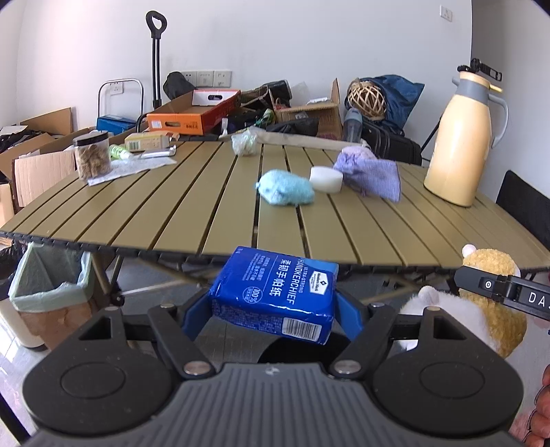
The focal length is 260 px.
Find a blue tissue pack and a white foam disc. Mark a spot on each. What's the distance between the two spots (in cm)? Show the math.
Blue tissue pack: at (275, 292), depth ≈ 13.6 cm
White foam disc: at (326, 178), depth ≈ 43.2 cm
Difference in the image plane ≈ 15.2 cm
Depth difference = 43.2 − 13.6 = 29.6 cm
Distance = √(difference in the image plane² + depth difference²) = √(15.2² + 29.6²) = 33.3 cm
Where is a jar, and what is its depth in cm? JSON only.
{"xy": [92, 154], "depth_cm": 42.8}
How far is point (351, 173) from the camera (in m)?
0.460
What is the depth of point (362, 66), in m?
1.054
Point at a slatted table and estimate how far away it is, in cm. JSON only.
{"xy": [171, 213], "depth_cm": 34.4}
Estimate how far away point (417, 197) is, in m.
0.484
